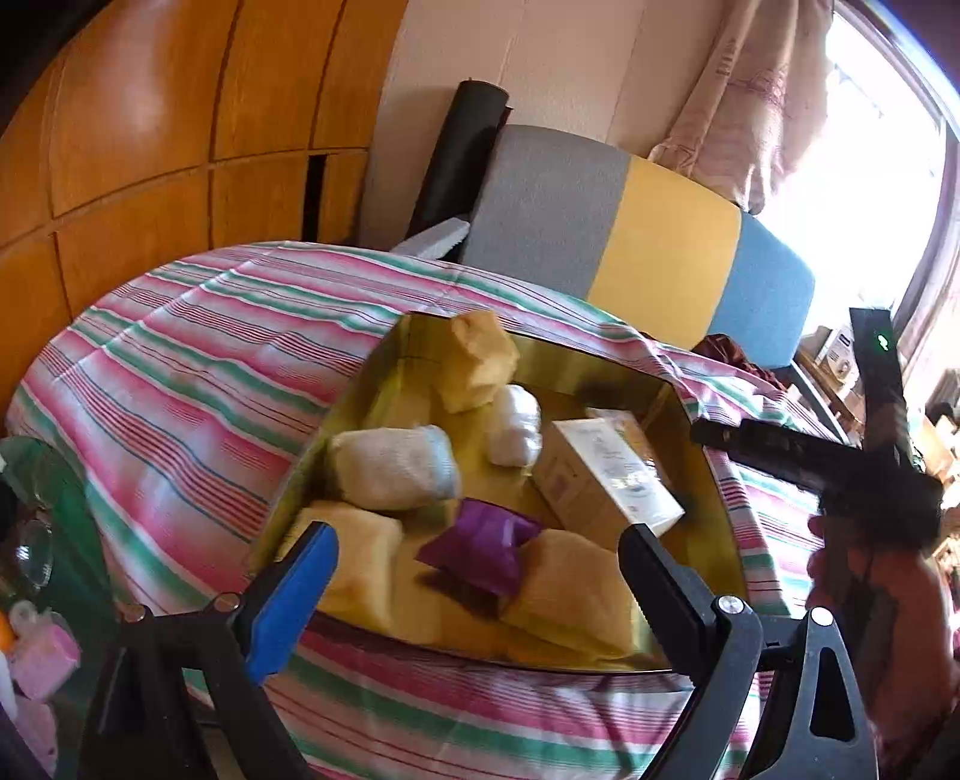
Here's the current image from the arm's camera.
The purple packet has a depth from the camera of 7.1 inches.
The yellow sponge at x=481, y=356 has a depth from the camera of 10.6 inches.
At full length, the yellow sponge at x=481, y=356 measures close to 3.3 inches.
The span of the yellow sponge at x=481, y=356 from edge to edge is 2.3 inches.
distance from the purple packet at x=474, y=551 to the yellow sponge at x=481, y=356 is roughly 5.7 inches
